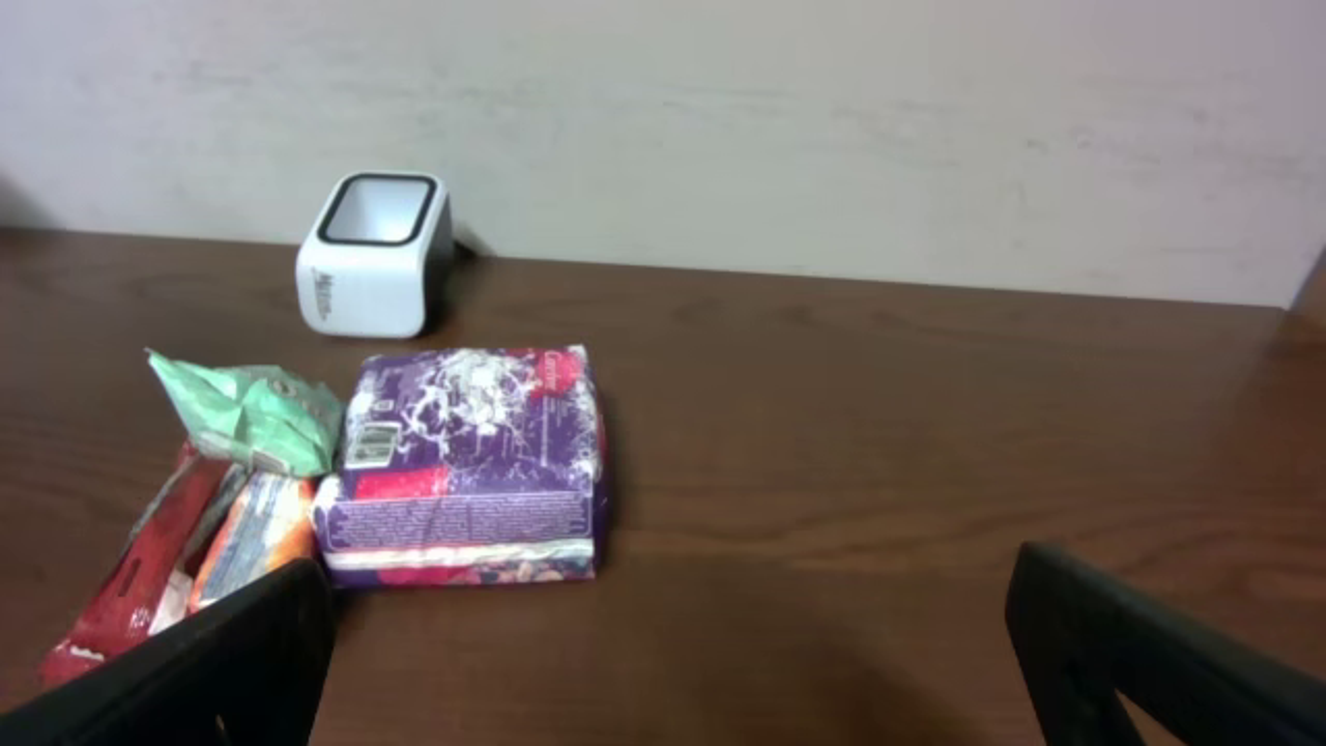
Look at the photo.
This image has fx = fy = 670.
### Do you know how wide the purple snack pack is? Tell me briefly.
The purple snack pack: about 107mm.

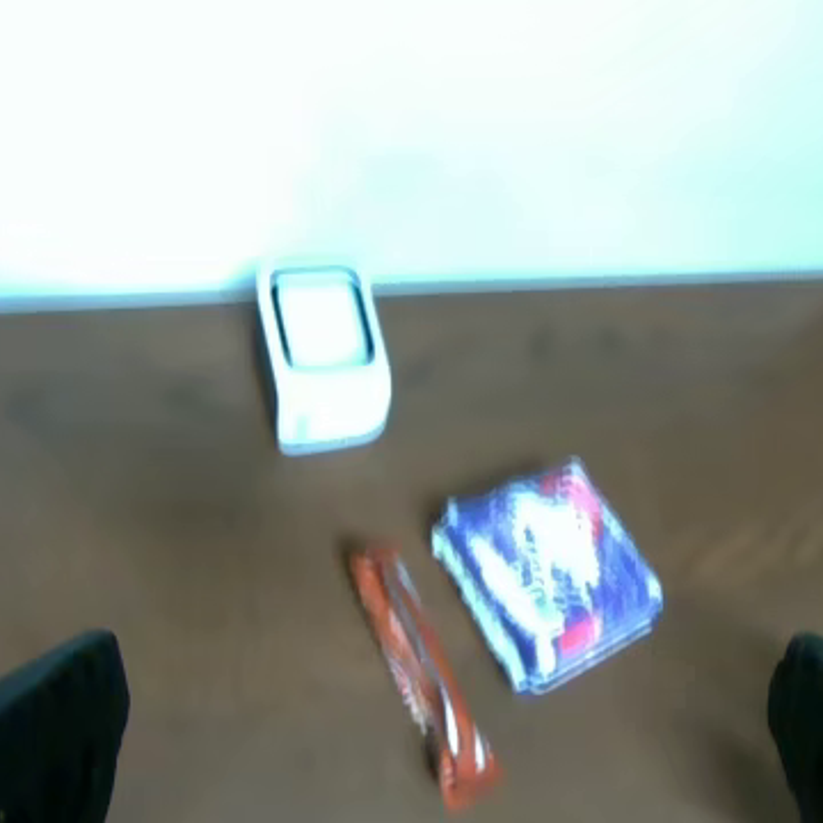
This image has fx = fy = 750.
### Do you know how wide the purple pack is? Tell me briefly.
The purple pack: about 129mm.

